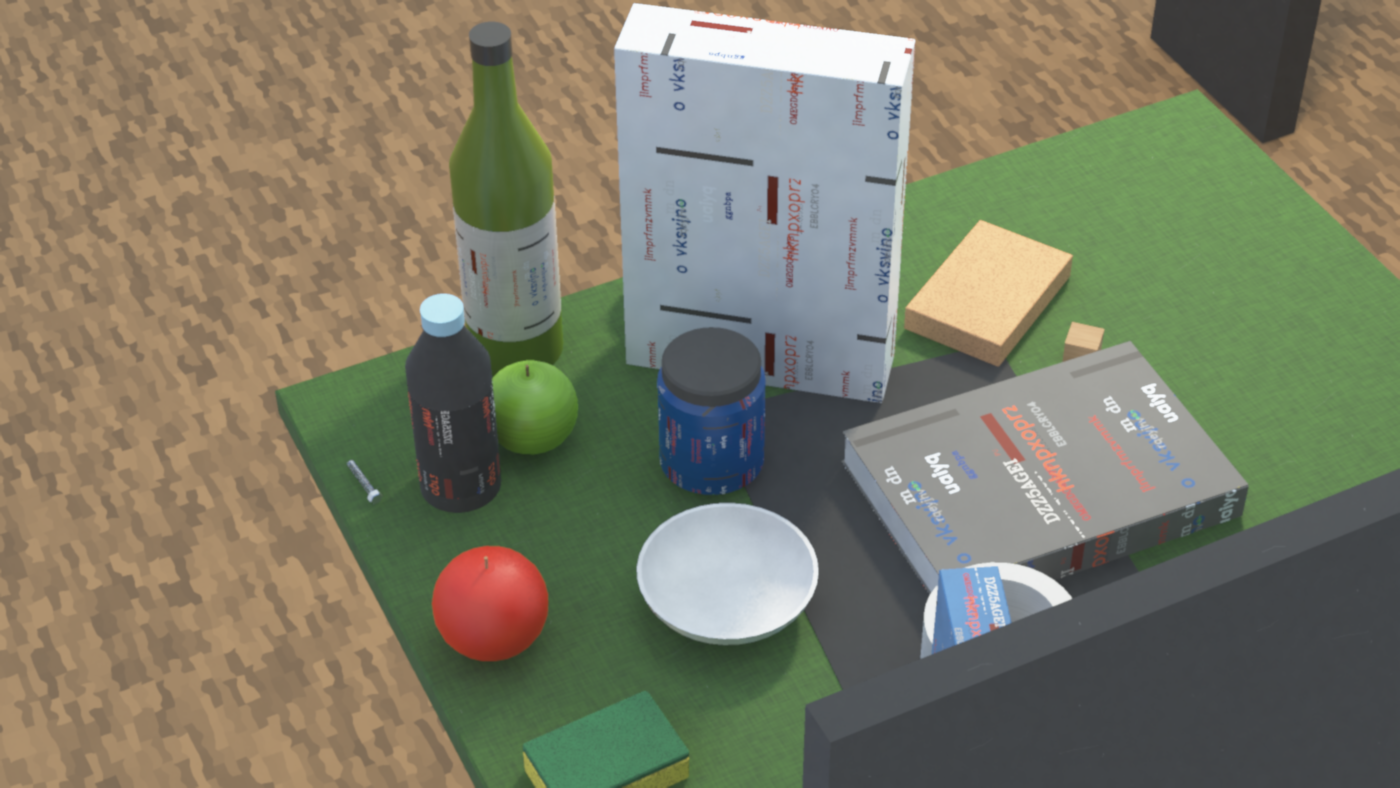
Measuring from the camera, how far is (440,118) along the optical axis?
3.541 metres

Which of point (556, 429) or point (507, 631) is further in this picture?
point (556, 429)

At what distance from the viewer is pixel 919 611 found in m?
1.724

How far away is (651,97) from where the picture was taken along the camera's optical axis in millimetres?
1721

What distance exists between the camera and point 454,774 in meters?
2.692

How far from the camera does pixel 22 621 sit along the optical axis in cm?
285.6

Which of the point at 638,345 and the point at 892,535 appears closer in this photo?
the point at 892,535

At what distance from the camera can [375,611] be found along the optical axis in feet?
9.393

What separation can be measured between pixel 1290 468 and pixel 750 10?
204.3cm

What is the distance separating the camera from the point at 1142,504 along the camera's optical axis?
1753mm

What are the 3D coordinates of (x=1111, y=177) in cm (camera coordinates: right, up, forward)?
(35.1, 18.5, 207.4)

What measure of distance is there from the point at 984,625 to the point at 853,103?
40.4 centimetres

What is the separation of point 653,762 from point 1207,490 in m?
0.464

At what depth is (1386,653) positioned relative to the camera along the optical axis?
105.9 centimetres

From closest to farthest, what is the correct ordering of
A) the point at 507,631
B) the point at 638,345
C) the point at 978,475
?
the point at 507,631 → the point at 978,475 → the point at 638,345

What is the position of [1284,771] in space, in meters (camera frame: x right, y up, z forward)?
(0.261, -0.169, 1.087)

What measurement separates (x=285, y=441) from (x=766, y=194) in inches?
56.78
